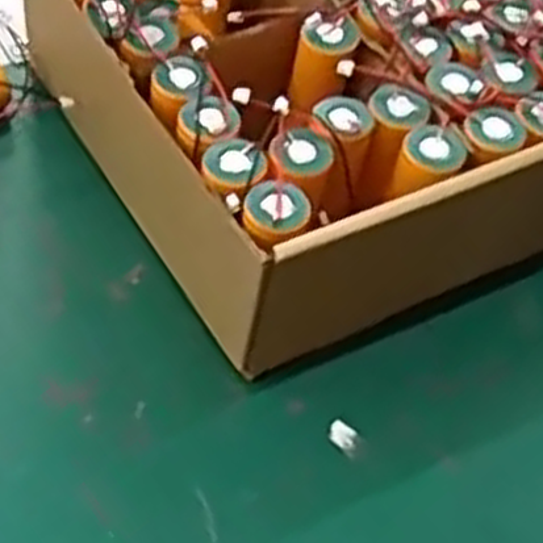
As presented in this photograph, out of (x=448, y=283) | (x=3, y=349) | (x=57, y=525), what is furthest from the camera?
(x=448, y=283)

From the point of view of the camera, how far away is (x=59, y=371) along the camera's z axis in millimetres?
378

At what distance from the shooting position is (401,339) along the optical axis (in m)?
0.41

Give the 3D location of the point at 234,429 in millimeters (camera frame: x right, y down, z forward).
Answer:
(-13, 57, 376)

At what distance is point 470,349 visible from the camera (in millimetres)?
417

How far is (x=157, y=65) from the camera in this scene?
0.38 meters

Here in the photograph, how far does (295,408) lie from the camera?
38.5 cm

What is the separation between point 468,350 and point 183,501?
131 mm

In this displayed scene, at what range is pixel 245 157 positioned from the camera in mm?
358

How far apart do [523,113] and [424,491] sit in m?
0.14

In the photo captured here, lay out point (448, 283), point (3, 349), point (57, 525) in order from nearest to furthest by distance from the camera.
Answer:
point (57, 525) < point (3, 349) < point (448, 283)

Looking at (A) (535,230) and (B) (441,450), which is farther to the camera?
(A) (535,230)

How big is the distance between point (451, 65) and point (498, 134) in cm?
3.6

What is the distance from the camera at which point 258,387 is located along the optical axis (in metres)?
0.39

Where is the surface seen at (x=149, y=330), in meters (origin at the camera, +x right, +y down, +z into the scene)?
(-0.047, 0.023, 0.398)

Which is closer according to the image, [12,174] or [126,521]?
[126,521]

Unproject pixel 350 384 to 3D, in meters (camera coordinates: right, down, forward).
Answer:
(0.029, 0.043, 0.396)

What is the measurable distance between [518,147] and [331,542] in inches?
5.94

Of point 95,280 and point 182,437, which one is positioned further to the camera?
point 95,280

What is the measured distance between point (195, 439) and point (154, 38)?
0.482ft

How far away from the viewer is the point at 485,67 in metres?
0.40

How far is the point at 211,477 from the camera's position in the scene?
36.3 centimetres

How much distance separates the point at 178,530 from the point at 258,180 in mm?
121
